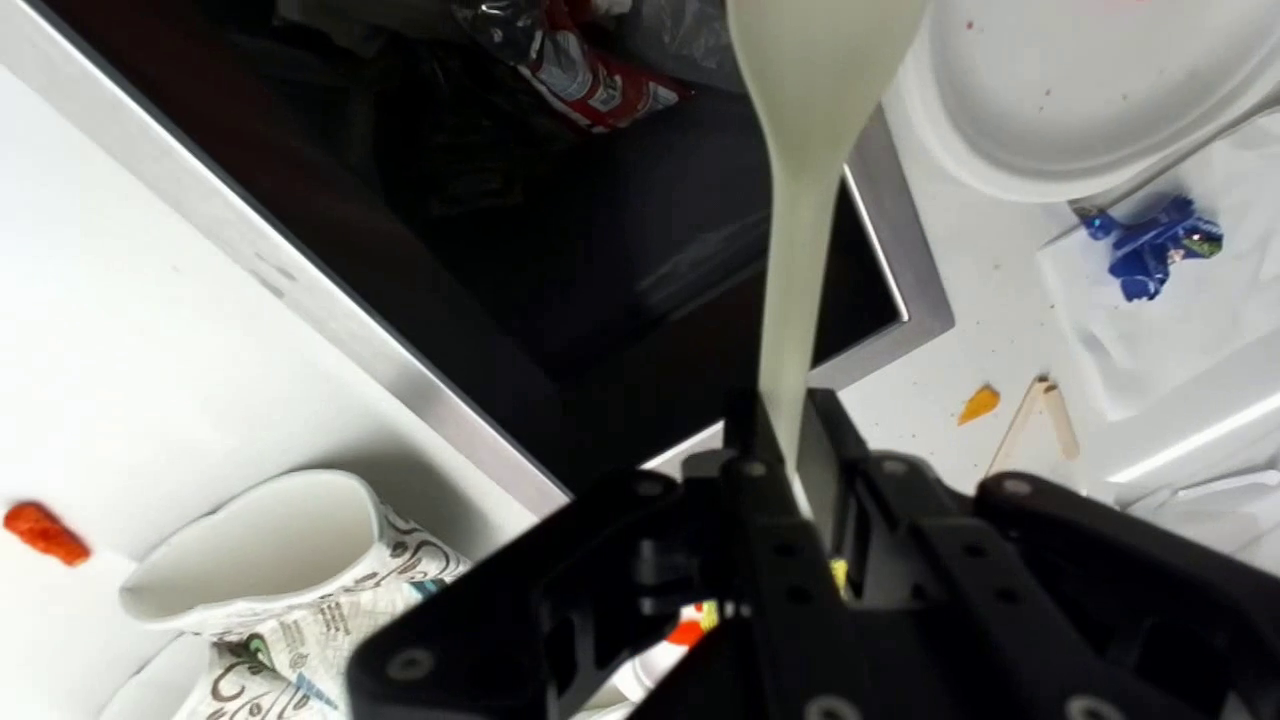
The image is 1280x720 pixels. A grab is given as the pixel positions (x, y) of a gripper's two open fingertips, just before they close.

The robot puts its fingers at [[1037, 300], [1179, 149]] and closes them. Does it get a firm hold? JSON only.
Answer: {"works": false, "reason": "slips"}

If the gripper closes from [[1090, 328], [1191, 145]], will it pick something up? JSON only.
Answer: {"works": true}

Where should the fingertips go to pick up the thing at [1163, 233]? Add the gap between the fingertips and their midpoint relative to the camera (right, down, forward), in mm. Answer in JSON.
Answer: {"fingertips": [[1114, 309], [1168, 173]], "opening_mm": 58, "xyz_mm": [186, -44, 277]}

